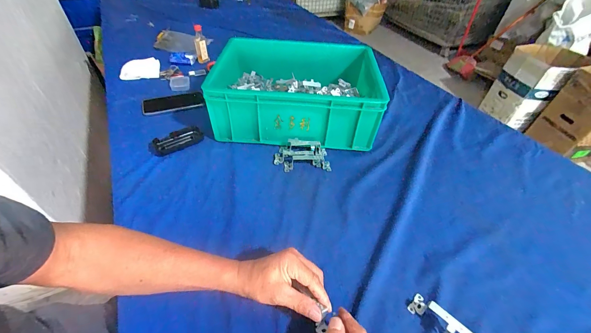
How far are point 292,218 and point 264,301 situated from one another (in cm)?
18.5

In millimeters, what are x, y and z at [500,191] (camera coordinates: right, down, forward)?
(461, 56, 594)

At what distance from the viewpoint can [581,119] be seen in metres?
1.50

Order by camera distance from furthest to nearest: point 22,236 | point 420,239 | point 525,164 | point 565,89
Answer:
point 565,89, point 525,164, point 420,239, point 22,236

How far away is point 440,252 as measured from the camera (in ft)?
1.51

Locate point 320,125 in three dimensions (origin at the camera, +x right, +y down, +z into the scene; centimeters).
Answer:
(5.8, -9.5, 61.4)

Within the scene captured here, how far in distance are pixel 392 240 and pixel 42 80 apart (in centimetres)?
132.3

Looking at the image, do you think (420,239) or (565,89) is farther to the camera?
(565,89)

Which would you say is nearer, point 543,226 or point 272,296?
point 272,296

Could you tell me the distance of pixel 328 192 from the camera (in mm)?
567

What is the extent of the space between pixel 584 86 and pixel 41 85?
2.61 m

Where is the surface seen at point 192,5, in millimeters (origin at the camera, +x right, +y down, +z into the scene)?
(-524, -819, 1349)

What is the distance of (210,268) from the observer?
37.2 cm

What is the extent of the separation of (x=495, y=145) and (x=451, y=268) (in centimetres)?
43.7

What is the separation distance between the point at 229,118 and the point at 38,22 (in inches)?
39.54

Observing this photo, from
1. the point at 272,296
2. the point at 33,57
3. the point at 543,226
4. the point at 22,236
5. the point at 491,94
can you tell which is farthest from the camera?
the point at 491,94

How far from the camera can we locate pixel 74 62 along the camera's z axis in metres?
1.26

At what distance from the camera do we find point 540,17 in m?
2.01

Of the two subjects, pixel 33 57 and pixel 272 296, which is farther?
pixel 33 57

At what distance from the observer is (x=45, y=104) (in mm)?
978

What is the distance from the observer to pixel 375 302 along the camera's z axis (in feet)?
1.31

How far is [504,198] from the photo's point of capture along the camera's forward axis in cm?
57.7

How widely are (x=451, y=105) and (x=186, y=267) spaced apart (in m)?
0.85
